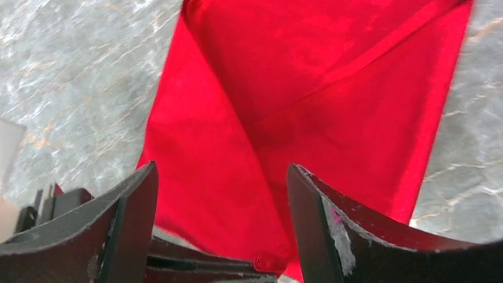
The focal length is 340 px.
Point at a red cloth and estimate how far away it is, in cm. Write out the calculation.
Pixel: (311, 58)
Edge pixels: (171, 45), (438, 122)
Size in the image = sqrt((438 - 171)^2 + (122 - 45)^2) = 278 px
Actual size ≈ 22.8 cm
Distance from the camera = focal length * actual size / size in the image = 340 * 22.8 / 278 = 27.9 cm
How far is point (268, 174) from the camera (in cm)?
27.6
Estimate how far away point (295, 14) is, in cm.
28.0
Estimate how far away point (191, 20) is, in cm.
31.1
